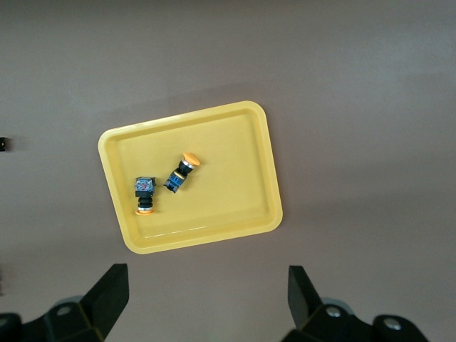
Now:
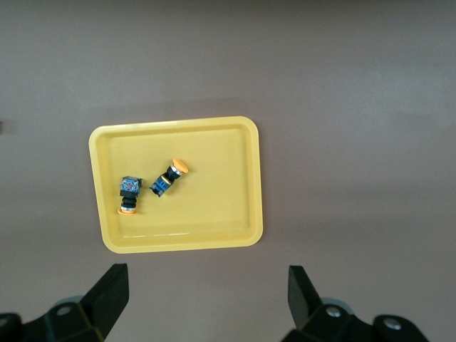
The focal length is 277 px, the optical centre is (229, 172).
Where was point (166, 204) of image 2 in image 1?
[182, 199]
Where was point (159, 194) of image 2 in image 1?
[174, 190]
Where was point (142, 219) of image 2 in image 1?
[160, 218]
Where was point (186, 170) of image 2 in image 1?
[198, 163]
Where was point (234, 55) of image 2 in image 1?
[231, 39]
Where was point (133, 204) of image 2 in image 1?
[150, 203]
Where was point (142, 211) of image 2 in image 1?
[159, 210]
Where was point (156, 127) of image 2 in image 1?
[162, 124]
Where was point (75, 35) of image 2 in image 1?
[70, 43]
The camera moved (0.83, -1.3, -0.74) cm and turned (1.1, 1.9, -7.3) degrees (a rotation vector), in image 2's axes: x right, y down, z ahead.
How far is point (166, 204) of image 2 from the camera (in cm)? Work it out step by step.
In image 1: (182, 199)
Lens distortion: small
Corrected for the turn = (182, 199) rotated by (-1.1, -1.9, 7.3) degrees = (169, 198)
Shift in y = 198 - 204 = -6 px, too small to triangulate
Estimated depth ~ 58.5 cm
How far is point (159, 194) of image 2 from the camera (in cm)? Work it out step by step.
In image 1: (174, 190)
Lens distortion: small
Corrected for the turn = (174, 190) rotated by (-1.1, -1.9, 7.3) degrees = (162, 188)
Shift in y = 188 - 194 = -6 px, too small to triangulate
Estimated depth ~ 54.9 cm
